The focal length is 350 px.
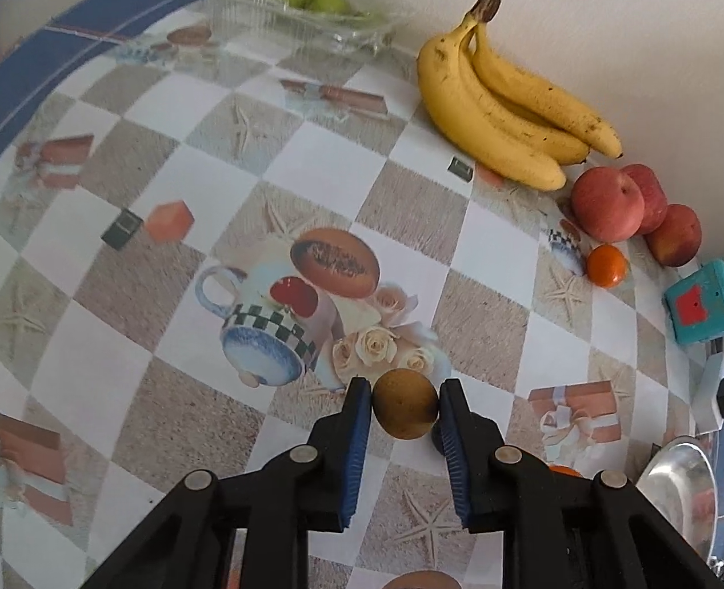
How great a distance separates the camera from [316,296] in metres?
0.189

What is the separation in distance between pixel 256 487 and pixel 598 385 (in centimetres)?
25.1

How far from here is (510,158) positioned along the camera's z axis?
246mm

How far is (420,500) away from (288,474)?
12.1cm

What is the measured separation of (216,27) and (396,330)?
35.1cm

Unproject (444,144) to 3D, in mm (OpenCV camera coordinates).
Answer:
(65, -122, 262)

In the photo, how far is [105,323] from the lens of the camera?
0.497 feet

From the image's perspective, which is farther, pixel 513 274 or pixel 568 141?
pixel 568 141

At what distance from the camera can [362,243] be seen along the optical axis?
0.207 metres

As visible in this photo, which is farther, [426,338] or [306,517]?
[426,338]

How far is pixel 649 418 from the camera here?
0.711 feet

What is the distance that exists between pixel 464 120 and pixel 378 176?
0.089 metres

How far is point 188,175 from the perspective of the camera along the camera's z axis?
7.62 inches

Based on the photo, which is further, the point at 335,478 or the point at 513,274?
the point at 513,274

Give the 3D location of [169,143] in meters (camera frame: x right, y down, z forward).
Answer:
(-0.133, -0.100, 0.197)

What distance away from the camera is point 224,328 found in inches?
6.68

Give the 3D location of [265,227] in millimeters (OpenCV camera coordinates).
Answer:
(-56, -38, 196)

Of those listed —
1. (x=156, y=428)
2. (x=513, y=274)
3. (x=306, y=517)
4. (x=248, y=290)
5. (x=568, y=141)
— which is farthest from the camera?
(x=568, y=141)

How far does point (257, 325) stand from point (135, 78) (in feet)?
0.793

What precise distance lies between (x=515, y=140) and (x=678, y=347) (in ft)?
0.957

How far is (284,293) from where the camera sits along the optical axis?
0.606ft

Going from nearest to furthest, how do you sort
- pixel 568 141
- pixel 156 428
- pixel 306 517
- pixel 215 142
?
pixel 306 517, pixel 156 428, pixel 215 142, pixel 568 141

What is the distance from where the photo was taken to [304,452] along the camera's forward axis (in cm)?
7.8
